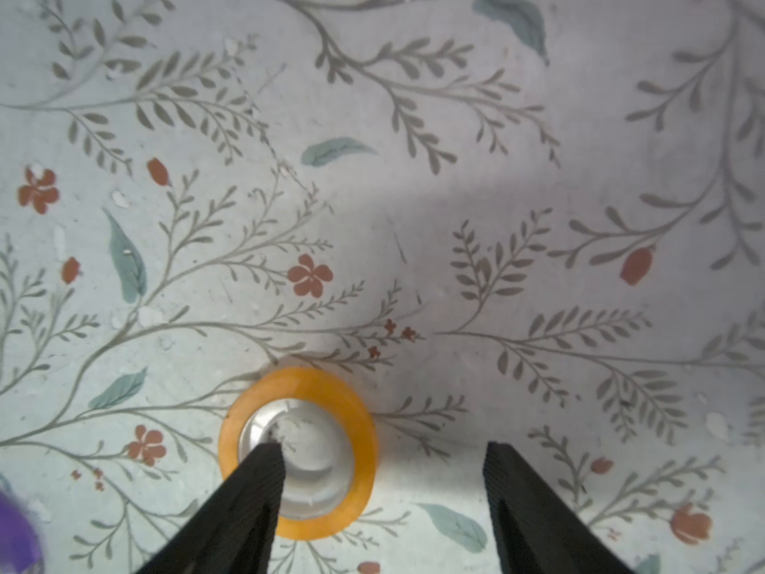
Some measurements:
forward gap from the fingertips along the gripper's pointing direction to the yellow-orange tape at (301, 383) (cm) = 2
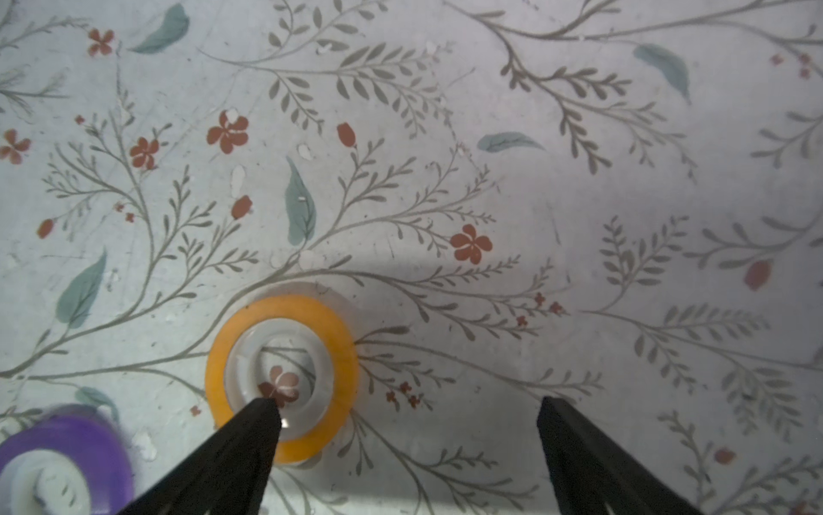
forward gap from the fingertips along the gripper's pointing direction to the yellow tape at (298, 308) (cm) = 3
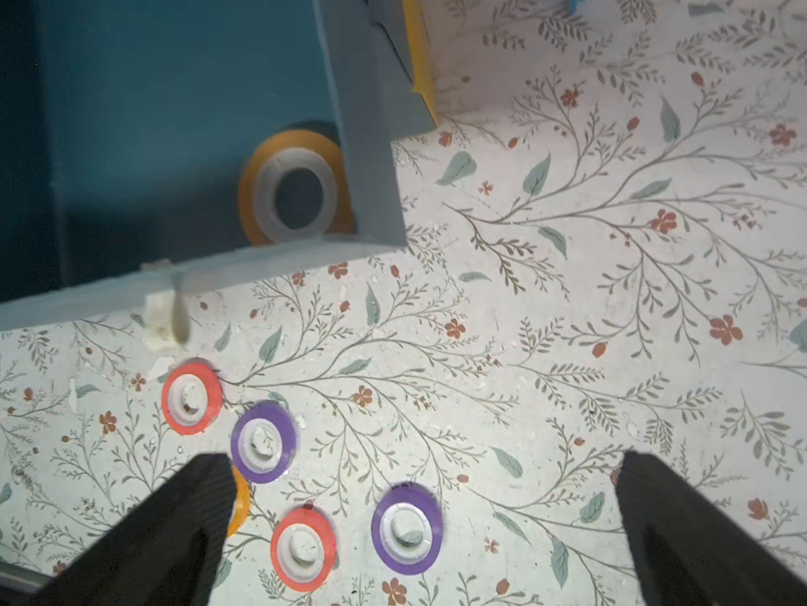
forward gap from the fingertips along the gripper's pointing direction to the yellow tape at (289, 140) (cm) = 13
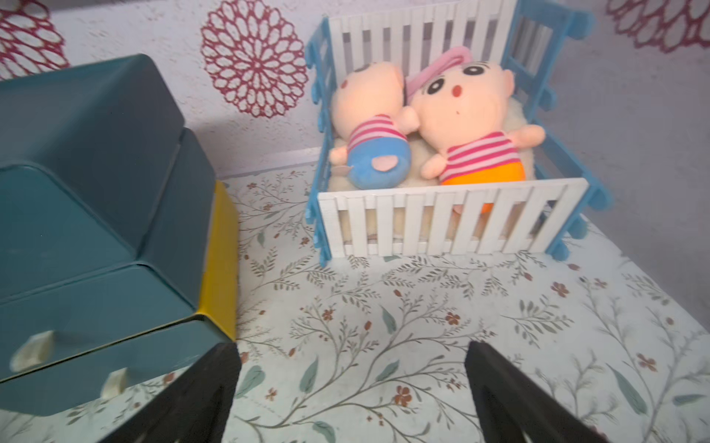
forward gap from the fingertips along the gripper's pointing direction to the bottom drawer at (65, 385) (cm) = 7
